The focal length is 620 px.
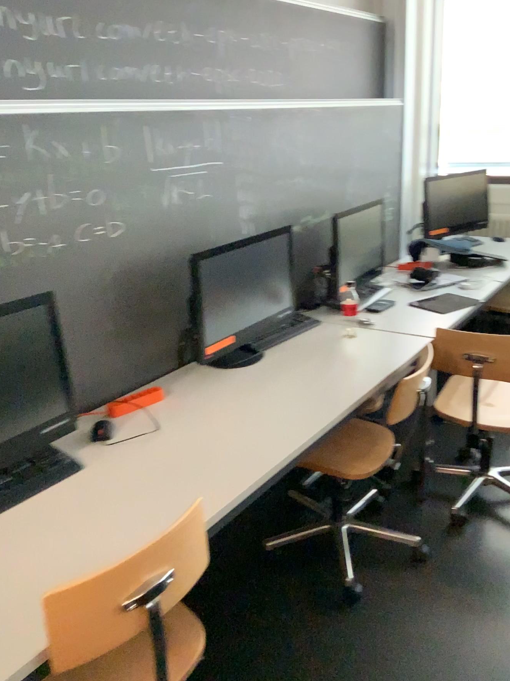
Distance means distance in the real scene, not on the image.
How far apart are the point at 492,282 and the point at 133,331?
2026mm

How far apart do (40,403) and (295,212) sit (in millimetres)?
1608

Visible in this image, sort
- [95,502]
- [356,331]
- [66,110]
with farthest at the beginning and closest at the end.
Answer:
[356,331] > [66,110] > [95,502]

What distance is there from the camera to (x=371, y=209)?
2.98 meters

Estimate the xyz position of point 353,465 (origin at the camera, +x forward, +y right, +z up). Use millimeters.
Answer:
(2179, 347, -436)

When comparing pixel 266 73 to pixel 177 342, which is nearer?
pixel 177 342

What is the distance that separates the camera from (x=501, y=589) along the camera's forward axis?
215 centimetres

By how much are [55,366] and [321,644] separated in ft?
3.95

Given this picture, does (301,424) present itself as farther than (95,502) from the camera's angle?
Yes

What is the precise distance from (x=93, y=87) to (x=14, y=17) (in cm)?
31

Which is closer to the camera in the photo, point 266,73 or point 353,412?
point 353,412

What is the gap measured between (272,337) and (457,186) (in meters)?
2.19

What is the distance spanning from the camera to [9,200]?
65.2 inches

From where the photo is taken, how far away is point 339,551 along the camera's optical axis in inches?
93.2

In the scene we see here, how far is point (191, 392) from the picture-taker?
2.10 meters

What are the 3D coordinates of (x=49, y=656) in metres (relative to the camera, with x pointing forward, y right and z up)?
(1.07, -0.35, -0.54)

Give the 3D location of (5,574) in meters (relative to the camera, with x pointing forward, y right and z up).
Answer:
(1.25, -0.50, -0.47)

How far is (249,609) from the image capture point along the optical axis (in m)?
2.11

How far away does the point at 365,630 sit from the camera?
201cm

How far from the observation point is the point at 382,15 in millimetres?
3464

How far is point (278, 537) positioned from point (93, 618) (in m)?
1.39

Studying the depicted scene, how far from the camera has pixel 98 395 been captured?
2017 mm

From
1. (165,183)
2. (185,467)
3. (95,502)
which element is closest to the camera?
(95,502)
